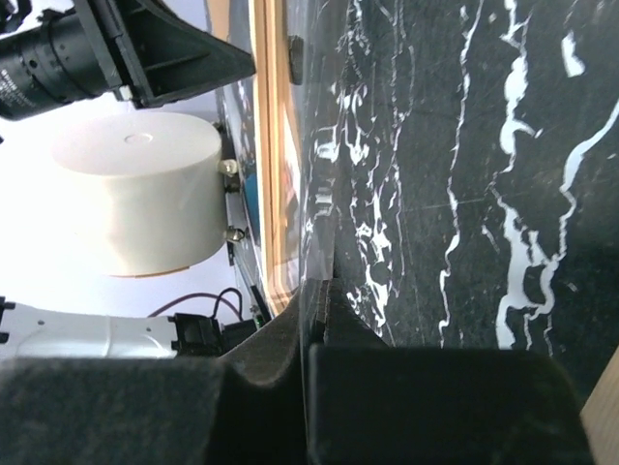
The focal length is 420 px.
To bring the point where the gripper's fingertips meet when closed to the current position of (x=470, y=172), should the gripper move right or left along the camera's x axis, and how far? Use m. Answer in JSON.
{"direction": "right", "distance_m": 0.055}

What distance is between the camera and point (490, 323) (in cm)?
15.3

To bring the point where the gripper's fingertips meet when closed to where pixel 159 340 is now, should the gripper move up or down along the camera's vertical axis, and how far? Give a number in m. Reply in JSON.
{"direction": "down", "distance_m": 0.123}

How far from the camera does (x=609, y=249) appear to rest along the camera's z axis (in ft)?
0.337

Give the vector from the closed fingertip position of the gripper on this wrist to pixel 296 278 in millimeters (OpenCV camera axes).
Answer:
(-16, 26, 264)

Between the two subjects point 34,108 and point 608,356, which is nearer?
point 608,356

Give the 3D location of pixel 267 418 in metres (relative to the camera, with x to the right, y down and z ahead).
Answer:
(-0.005, 0.022, 0.050)

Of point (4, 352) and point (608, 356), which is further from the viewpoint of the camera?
point (4, 352)

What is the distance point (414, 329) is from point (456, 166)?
9.3 centimetres

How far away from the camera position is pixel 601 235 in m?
0.104

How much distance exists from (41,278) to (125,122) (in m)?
0.355

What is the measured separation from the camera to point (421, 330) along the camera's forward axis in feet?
0.669

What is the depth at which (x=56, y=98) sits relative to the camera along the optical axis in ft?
1.120

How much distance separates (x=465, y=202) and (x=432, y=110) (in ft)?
0.131

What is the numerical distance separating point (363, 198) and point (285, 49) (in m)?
0.146

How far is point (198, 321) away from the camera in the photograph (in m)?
0.619

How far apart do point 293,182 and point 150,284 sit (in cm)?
63.9

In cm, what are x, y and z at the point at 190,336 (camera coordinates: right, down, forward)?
(-16.3, 14.4, 59.2)

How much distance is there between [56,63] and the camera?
0.320 m

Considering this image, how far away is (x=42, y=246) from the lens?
30.99 inches

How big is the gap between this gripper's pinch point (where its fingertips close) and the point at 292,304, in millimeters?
36

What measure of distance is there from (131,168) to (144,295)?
399mm

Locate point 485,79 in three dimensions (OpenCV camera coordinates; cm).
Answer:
(5.8, -5.1, 13.5)

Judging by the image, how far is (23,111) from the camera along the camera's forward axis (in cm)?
34.6

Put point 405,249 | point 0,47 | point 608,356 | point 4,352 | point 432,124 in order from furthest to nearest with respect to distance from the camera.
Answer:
point 4,352 > point 0,47 > point 405,249 > point 432,124 > point 608,356

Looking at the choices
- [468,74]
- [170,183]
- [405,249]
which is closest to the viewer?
[468,74]

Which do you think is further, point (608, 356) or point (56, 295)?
point (56, 295)
